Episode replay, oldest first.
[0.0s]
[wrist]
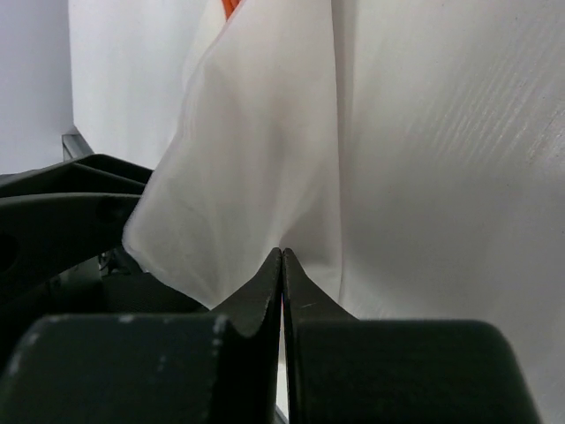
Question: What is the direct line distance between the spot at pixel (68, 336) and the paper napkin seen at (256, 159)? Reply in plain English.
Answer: It comes to 12.3 centimeters.

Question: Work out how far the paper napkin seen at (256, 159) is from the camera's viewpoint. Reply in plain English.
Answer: Around 15.1 centimeters.

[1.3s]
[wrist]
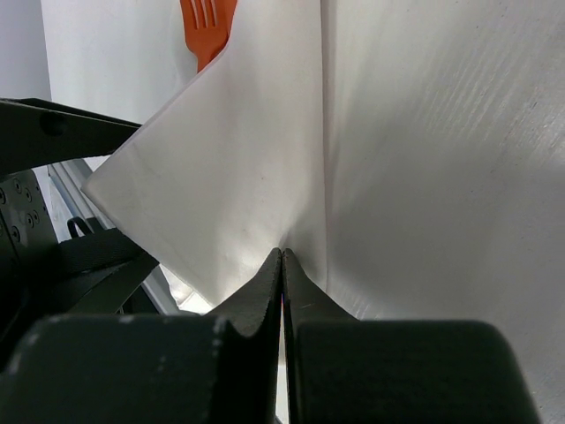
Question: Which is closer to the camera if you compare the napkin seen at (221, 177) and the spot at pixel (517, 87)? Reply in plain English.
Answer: That would be the spot at pixel (517, 87).

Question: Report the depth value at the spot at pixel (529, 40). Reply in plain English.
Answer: 8.0 centimeters.

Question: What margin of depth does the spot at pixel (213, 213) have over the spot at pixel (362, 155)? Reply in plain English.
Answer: Roughly 3.4 centimeters.

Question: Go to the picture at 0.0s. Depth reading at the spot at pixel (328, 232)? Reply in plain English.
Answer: It's roughly 14.2 centimeters from the lens.

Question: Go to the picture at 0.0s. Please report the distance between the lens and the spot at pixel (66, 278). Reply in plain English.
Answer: 12.2 centimeters.

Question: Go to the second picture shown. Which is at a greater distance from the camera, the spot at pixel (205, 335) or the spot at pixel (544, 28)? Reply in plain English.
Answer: The spot at pixel (544, 28), I'd say.

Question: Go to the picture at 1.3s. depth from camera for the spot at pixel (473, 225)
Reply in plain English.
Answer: Estimated at 9.8 centimeters.

